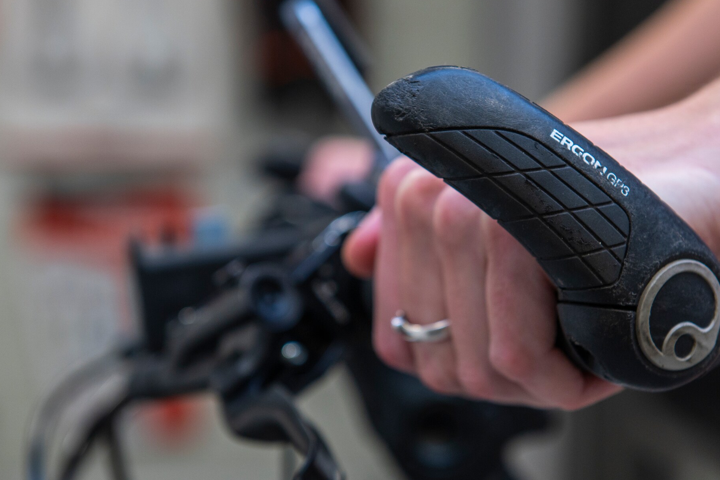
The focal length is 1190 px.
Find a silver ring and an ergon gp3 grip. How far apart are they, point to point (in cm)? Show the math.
Silver ring: pixel (421, 330), depth ≈ 38.5 cm
Ergon gp3 grip: pixel (573, 226), depth ≈ 31.7 cm
Offset across the image ≈ 5.1 cm
Depth offset = 38.5 − 31.7 = 6.8 cm
Total distance = √(offset across the image² + depth offset²) = √(5.1² + 6.8²) = 8.5 cm
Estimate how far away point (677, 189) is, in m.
0.340
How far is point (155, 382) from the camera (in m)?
0.468
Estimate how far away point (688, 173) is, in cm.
34.6
